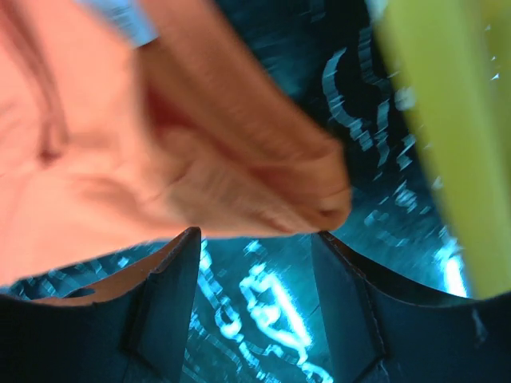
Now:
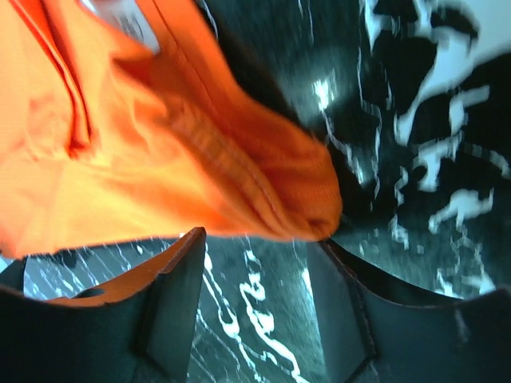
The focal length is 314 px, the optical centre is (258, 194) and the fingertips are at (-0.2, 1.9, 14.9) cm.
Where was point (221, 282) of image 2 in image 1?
[219, 280]
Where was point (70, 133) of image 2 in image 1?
[41, 140]
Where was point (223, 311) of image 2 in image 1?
[221, 312]
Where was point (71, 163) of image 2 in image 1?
[39, 174]
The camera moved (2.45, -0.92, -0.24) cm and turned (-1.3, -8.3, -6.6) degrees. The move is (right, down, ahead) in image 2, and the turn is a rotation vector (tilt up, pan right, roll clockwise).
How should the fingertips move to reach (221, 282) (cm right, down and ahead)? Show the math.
Same point in image 1: (219, 280)
Lens distortion: small
Without the rotation = (219, 280) rotated by (1.3, 8.3, 6.6) degrees = (256, 269)
Shift in x = 256 − 221 = 35 px
Pixels from centre = 256 − 258 = -2 px
Depth = (focal length × move right − pixels from centre × move ahead) / shift = (314 × 2.45 − (-2) × (-0.24)) / 35 = (769.3 − 0.48) / 35 = 768.82 / 35 = 22.0 cm
Right of the camera = (x − centre x) × depth / focal length = (221 − 258) × 22.0 / 314 = -2.6 cm
Down from the camera = (y − centre y) × depth / focal length = (282 − 194) × 22.0 / 314 = 6.2 cm
From the fingertips = (right, down, depth) − fingertips = (-2.6, 6.2, 22.0) − (-0.2, 1.9, 14.9) = (-2.4, 4.3, 7.1) cm
Between the fingers? no
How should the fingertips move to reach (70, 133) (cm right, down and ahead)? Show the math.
Same point in image 1: (41, 140)
Lens distortion: small
Without the rotation = (41, 140) rotated by (1.3, 8.3, 6.6) degrees = (109, 117)
Shift in x = 109 − 70 = 39 px
Pixels from centre = 109 − 258 = -149 px
Depth = (focal length × move right − pixels from centre × move ahead) / shift = (314 × 2.45 − (-149) × (-0.24)) / 39 = (769.3 − 35.76) / 39 = 733.54 / 39 = 18.8 cm
Right of the camera ≈ -11.4 cm
Down from the camera ≈ -3.7 cm
From the fingertips = (right, down, depth) − fingertips = (-11.4, -3.7, 18.8) − (-0.2, 1.9, 14.9) = (-11.2, -5.6, 3.9) cm
Between the fingers? no
